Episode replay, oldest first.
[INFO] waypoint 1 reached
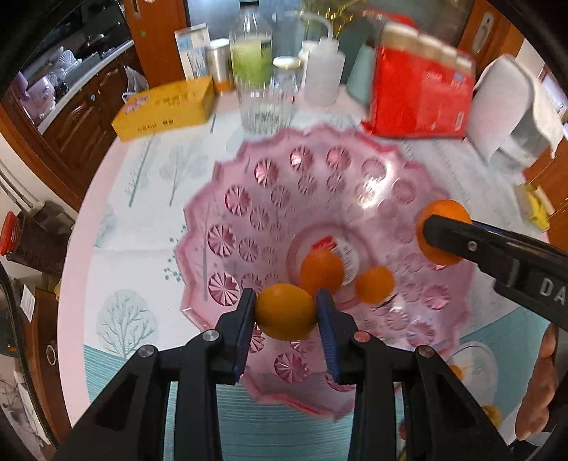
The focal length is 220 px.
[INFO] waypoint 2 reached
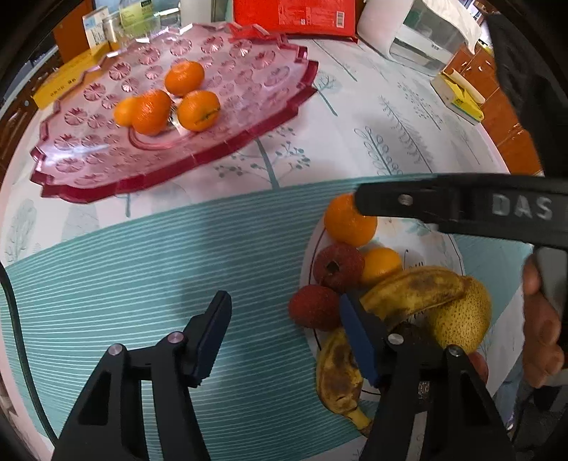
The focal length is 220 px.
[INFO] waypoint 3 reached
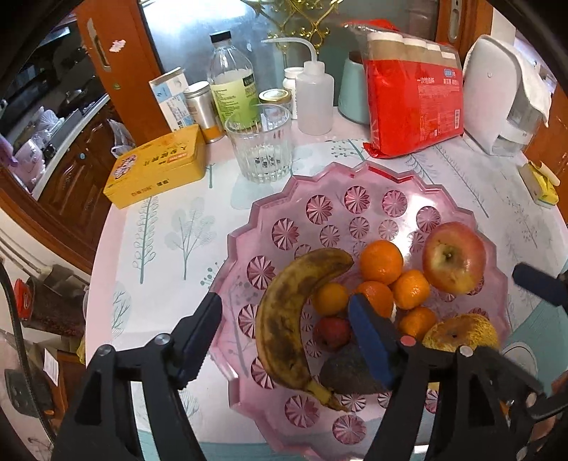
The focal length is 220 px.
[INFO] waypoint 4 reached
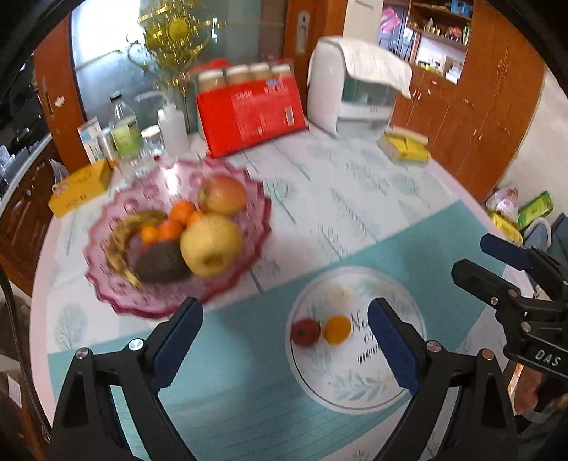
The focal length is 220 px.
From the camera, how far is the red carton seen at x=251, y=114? 424 mm
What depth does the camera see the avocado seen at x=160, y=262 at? 232 mm
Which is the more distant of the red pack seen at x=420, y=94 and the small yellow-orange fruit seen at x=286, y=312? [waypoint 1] the red pack
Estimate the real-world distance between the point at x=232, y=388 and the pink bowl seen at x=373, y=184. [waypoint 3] 224 mm
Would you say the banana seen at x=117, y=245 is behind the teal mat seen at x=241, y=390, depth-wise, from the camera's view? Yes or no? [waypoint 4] yes
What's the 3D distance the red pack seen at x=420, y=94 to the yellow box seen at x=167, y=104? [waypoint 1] 405 mm
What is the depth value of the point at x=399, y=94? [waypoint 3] 218 mm
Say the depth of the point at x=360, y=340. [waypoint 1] 72 mm
